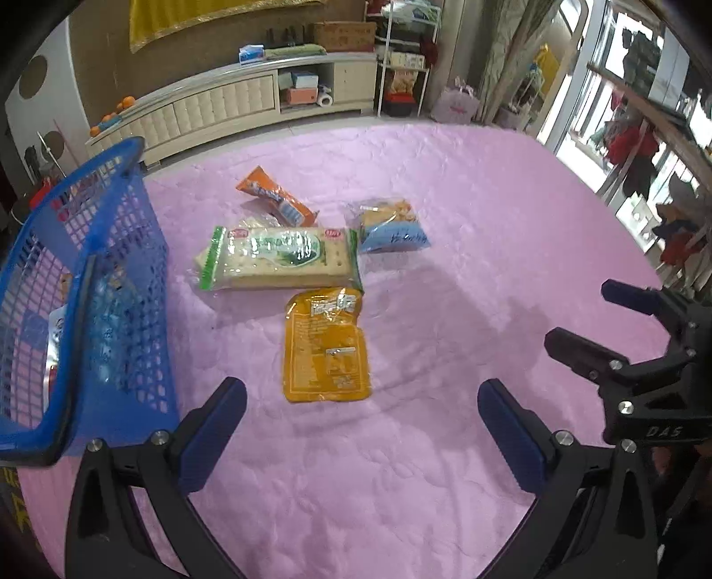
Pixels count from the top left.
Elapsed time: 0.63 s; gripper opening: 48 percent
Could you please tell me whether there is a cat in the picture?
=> No, there is no cat in the picture.
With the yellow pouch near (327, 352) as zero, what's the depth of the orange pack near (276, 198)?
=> 55 millimetres.
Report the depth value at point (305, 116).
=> 1332 millimetres.
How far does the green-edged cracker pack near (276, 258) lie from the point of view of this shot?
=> 210 millimetres.
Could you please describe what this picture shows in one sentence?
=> Several packaged snacks lie on a pink quilted surface beside a blue plastic basket, with black gripper jaws in the foreground and a low cream cabinet in the background.
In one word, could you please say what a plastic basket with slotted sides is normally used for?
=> Storage
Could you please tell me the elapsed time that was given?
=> The elapsed time is 0.63 s.
